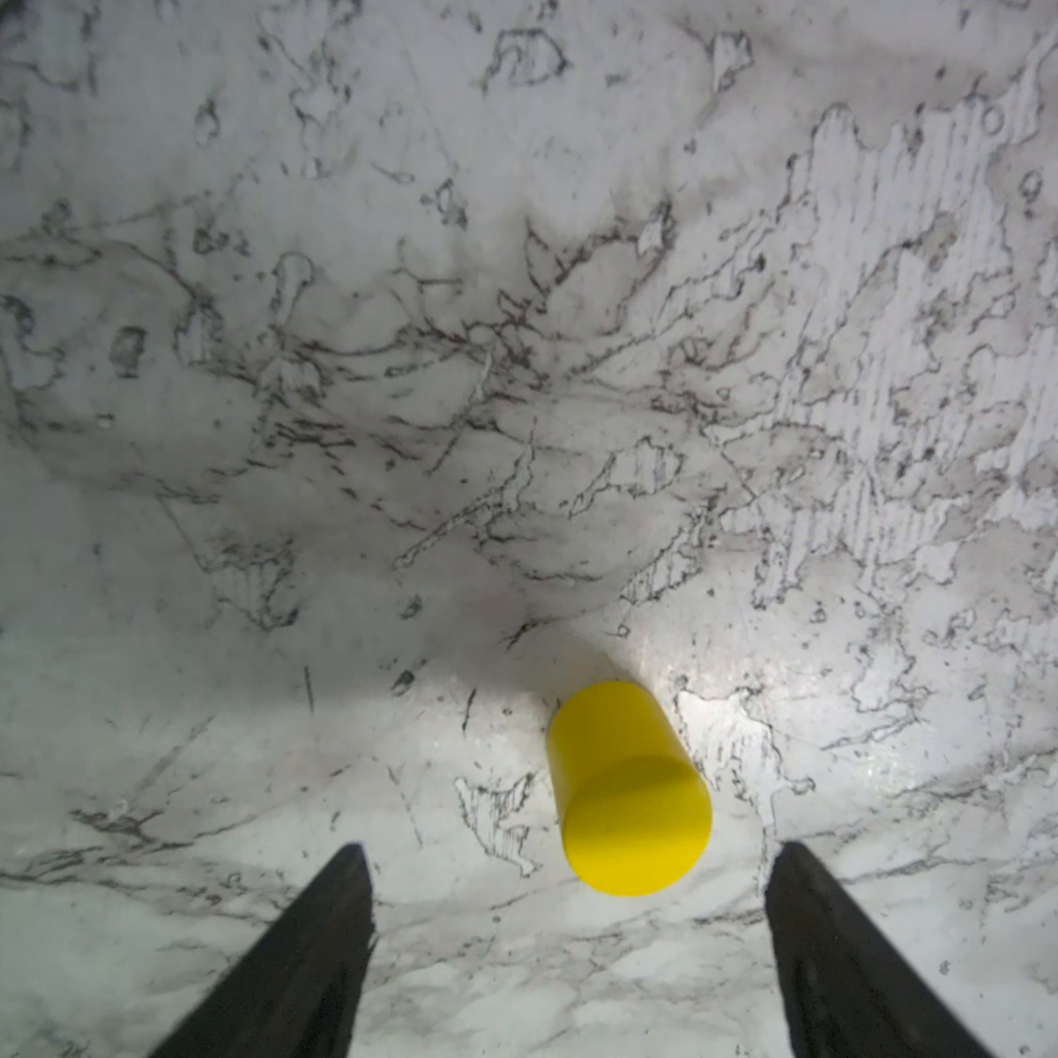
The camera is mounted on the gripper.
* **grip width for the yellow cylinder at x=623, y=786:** 1.1 inches
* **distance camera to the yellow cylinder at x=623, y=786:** 4.4 inches
